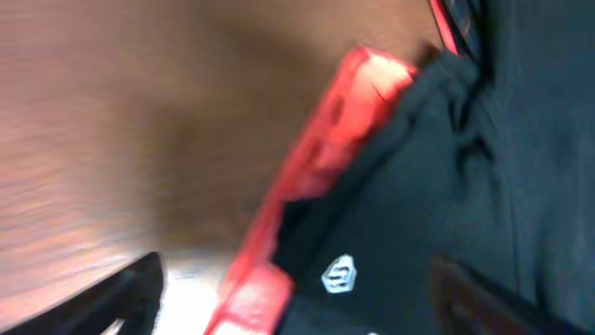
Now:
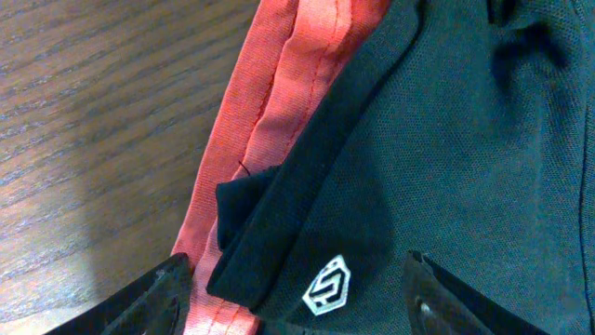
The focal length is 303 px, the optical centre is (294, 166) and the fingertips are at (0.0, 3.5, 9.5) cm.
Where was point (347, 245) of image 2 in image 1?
[354, 250]
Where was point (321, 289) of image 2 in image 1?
[333, 276]
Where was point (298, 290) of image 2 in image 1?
[318, 272]
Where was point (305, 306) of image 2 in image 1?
[322, 284]
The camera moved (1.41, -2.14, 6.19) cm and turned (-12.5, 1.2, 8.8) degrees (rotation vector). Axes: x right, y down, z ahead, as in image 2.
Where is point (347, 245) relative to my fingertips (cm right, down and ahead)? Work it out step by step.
In image 1: (354, 250)
Lens distortion: small
Without the rotation = (354, 250) rotated by (12.5, -1.2, -8.8) degrees = (352, 173)
Shift in y = 173 - 245 = -72 px
Pixels from centre = 173 - 166 = 7 px
Depth = (focal length * move down - pixels from centre * move ahead) / shift = (303 * (-2.14) - 7 * 6.19) / (-72) = (-648.42 - 43.33) / (-72) = -691.75 / (-72) = 9.6 cm
Right of the camera = (x - centre x) * depth / focal length = (347 - 294) * 9.6 / 303 = 1.7 cm
Down from the camera = (y - centre y) * depth / focal length = (245 - 166) * 9.6 / 303 = 2.5 cm
Offset = (right, down, depth) - fingertips = (1.7, 2.5, 9.6) - (0.0, 3.5, 9.5) = (1.7, -1.0, 0.1) cm
Between the fingers? maybe
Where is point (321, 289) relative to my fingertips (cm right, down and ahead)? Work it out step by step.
In image 1: (333, 276)
Lens distortion: small
Without the rotation = (333, 276) rotated by (12.5, -1.2, -8.8) degrees = (335, 199)
Shift in y = 199 - 289 = -90 px
Pixels from centre = 199 - 166 = 33 px
Depth = (focal length * move down - pixels from centre * move ahead) / shift = (303 * (-2.14) - 33 * 6.19) / (-90) = (-648.42 - 204.27) / (-90) = -852.69 / (-90) = 9.5 cm
Right of the camera = (x - centre x) * depth / focal length = (321 - 294) * 9.5 / 303 = 0.8 cm
Down from the camera = (y - centre y) * depth / focal length = (289 - 166) * 9.5 / 303 = 3.9 cm
Offset = (right, down, depth) - fingertips = (0.8, 3.9, 9.5) - (0.0, 3.5, 9.5) = (0.8, 0.4, 0.0) cm
Between the fingers? yes
